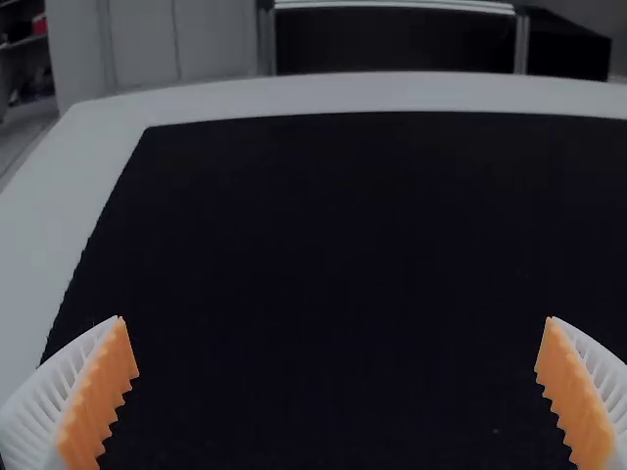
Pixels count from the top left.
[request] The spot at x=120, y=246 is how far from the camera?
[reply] about 0.48 metres
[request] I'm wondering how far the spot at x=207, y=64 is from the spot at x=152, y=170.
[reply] about 2.82 metres
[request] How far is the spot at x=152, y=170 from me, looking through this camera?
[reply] about 0.61 metres
